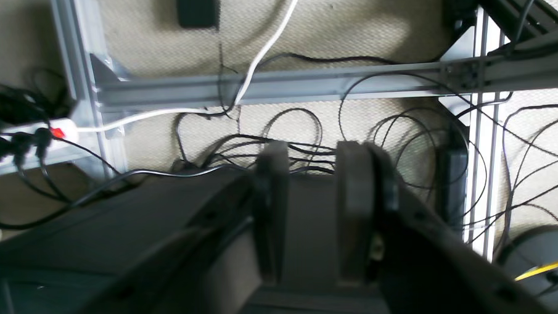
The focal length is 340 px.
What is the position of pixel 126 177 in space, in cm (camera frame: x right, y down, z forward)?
(-35.6, 5.1, 83.7)

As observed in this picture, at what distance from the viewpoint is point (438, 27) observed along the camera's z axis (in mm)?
621

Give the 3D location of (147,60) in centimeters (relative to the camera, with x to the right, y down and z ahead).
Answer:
(-27.6, -20.3, 77.1)

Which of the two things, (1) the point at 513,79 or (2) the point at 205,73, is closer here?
(1) the point at 513,79

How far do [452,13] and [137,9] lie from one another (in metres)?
0.624

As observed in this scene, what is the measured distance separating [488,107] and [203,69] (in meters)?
0.575

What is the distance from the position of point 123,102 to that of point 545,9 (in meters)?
0.792

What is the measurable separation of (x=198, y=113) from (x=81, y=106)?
22.7cm

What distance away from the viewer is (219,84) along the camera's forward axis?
0.729m

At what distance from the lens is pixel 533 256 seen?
618 millimetres

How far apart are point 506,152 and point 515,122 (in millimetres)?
62

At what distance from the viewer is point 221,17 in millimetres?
723

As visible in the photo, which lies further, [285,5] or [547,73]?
[285,5]

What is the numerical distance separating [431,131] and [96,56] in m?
0.693

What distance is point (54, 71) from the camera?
0.768 metres

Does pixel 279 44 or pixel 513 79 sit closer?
pixel 513 79

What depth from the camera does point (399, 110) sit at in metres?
0.670

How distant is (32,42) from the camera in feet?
2.524

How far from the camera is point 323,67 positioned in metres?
0.695

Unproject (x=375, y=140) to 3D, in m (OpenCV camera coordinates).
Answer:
(0.205, -0.034, 0.693)

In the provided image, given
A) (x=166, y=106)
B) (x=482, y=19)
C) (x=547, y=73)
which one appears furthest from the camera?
(x=166, y=106)

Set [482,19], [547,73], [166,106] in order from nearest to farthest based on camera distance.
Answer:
1. [547,73]
2. [482,19]
3. [166,106]

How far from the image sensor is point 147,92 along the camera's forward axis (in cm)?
77.4
